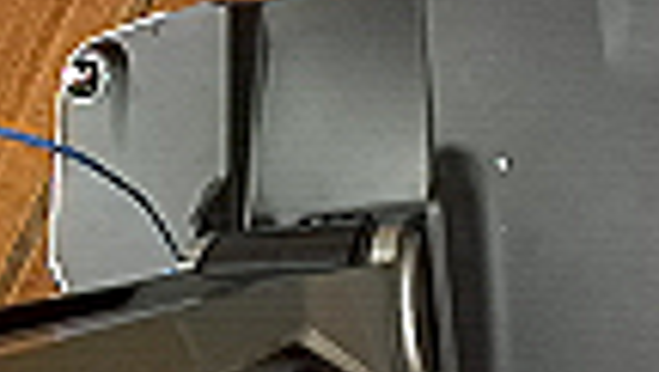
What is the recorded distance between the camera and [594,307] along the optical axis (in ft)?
1.169

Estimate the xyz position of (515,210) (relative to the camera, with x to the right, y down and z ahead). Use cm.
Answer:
(12.9, 1.7, 38.4)

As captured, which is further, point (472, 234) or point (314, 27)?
point (314, 27)

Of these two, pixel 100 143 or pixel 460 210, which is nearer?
pixel 460 210

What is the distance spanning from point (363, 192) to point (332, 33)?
6.37 inches

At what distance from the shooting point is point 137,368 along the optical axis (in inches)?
6.80

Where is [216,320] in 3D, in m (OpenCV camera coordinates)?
(-0.043, 0.051, 0.208)

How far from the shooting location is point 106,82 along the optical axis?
0.583 meters

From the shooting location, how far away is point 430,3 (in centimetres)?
44.5

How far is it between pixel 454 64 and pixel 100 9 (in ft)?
2.483

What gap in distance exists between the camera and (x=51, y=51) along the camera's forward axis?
3.395 ft

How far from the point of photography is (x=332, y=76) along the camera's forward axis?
1.715 feet

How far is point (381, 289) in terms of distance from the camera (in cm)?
30.9

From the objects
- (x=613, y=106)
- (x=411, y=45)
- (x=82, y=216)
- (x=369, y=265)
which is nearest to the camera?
(x=369, y=265)

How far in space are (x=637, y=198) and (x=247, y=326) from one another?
10.77 inches

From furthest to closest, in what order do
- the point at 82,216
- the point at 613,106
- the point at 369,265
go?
the point at 82,216
the point at 613,106
the point at 369,265

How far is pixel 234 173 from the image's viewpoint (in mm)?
524

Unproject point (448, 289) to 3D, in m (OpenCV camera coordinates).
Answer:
(0.079, 0.069, 0.364)

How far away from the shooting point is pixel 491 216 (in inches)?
15.33

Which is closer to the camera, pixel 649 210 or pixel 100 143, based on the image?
pixel 649 210

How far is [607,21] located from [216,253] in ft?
1.005

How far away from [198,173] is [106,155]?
11.8 cm

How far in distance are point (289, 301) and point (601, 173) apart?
238 millimetres
